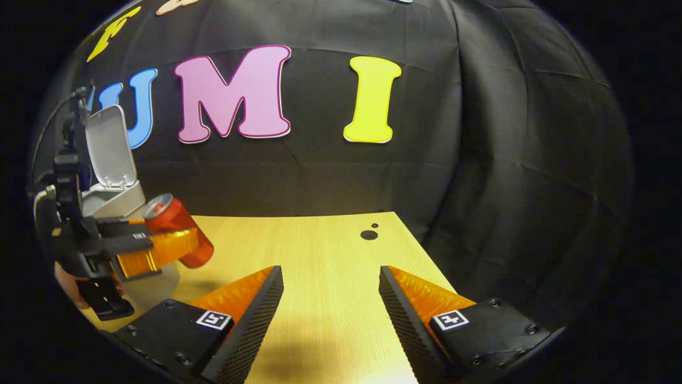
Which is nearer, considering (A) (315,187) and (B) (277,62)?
(B) (277,62)

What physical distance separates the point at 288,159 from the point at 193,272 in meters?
0.46

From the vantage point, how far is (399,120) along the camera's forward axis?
1.971 feet

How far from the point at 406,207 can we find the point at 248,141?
0.64 m

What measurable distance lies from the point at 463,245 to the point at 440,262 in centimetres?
17.1

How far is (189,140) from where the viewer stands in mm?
471

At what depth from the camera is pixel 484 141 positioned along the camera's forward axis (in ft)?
1.92

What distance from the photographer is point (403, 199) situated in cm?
76.5

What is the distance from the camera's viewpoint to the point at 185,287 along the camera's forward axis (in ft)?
1.06

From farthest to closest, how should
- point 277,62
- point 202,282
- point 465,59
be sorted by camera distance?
point 465,59, point 277,62, point 202,282

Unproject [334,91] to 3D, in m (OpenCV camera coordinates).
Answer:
(-0.013, -0.323, 0.512)

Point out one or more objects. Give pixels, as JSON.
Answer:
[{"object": "grey bin", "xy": [117, 197]}]

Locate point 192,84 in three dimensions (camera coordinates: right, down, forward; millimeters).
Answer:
(-418, -349, 385)

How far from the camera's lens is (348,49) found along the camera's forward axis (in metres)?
0.45

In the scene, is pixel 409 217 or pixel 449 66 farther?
pixel 409 217

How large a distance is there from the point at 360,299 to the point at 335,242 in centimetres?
22.9

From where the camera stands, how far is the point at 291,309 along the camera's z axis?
0.34 m

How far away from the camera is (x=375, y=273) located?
0.47m
